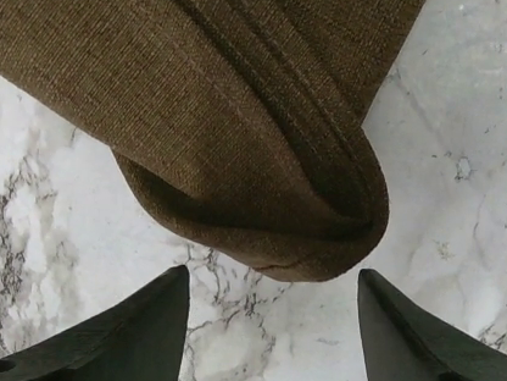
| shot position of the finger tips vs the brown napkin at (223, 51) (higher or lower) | lower |
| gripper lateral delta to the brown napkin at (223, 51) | 1.4 centimetres left |
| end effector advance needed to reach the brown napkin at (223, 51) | 4.6 centimetres |
